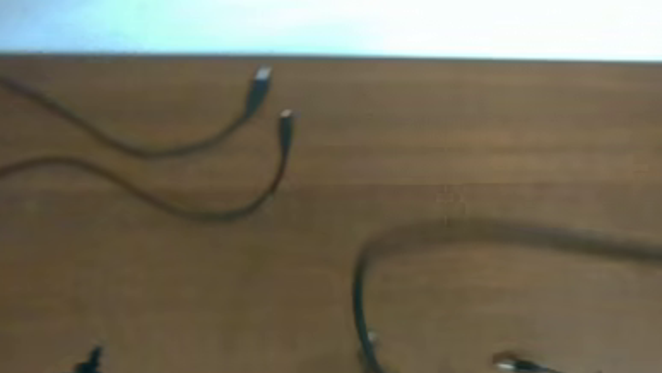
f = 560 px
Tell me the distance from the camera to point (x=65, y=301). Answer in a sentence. The depth at point (x=65, y=301) is 0.508 metres.
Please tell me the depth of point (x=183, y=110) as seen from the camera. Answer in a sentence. Point (x=183, y=110) lies at roughly 0.580 metres from the camera.
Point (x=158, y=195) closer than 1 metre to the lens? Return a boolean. true
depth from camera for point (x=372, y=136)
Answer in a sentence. Point (x=372, y=136) has a depth from the camera of 0.575 metres.
